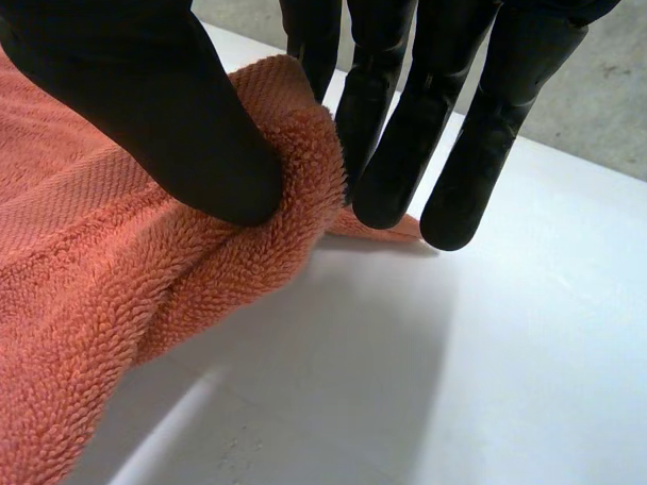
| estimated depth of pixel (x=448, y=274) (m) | 0.253 |
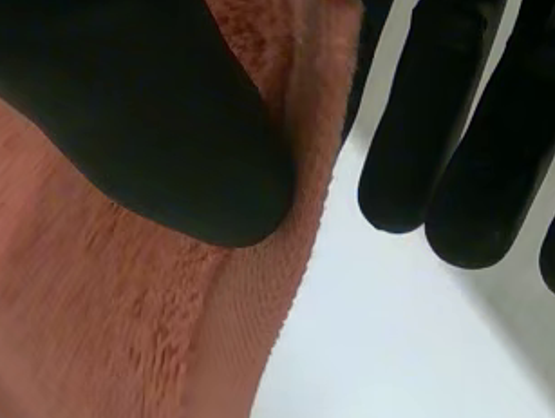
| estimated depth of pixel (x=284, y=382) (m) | 0.418 |
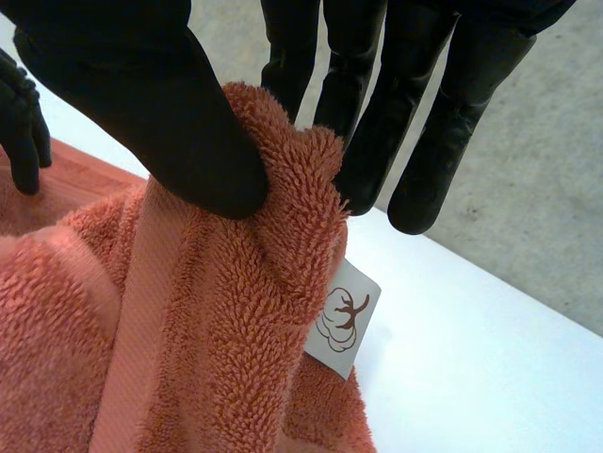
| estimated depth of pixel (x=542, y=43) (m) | 0.520 |
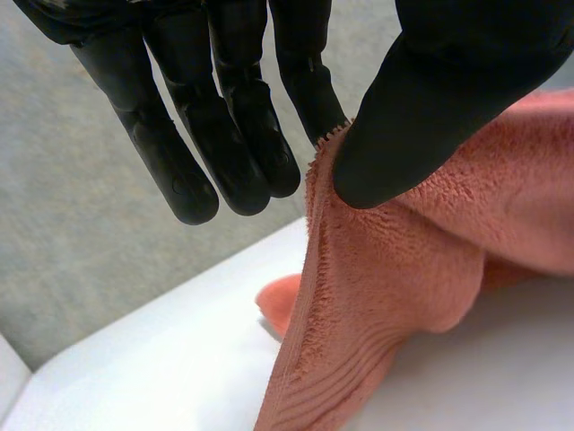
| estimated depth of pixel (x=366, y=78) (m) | 0.766 |
